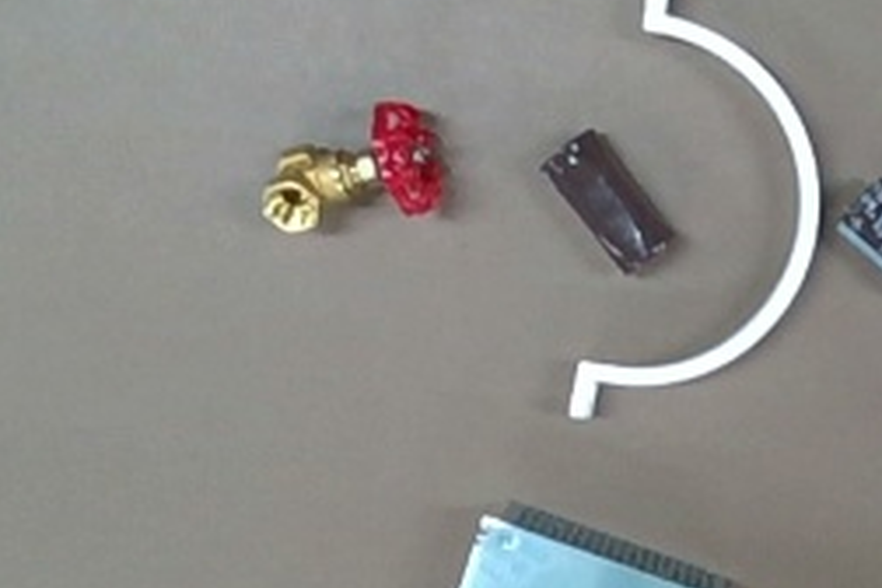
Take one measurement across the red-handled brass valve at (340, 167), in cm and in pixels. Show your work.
Actual size: about 7.4 cm
Endpoints: (272, 178), (438, 152)
Apparent size = sqrt((438 - 272)^2 + (178 - 152)^2) = 168 px
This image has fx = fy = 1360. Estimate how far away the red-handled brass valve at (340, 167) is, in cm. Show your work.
Distance from the camera = focal length * actual size / apparent size = 1360 * 7.4 / 168 = 59.9 cm
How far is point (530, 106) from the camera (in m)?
0.613
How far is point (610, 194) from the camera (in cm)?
59.4
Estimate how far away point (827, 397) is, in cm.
61.9
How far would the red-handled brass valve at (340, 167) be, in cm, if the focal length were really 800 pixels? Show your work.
Distance from the camera = focal length * actual size / apparent size = 800 * 7.4 / 168 = 35.2 cm
